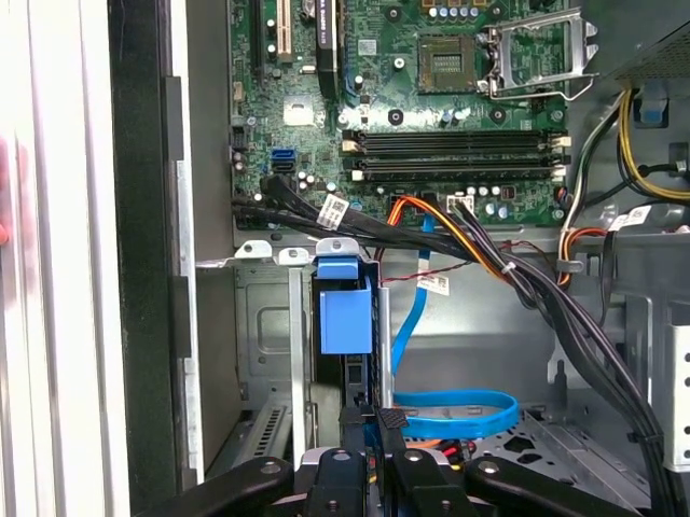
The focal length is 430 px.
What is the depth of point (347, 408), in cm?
16.3
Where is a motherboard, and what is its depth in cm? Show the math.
Position in the image: (360, 101)
Opposite edges: (232, 113), (565, 113)
Size in the image = 565 - 232 = 333 px
Real size ≈ 24.4 cm
Distance = focal length × real size / size in the image = 430 × 24.4 / 333 = 31.5 cm
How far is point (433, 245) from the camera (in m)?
0.26
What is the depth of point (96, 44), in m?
0.33
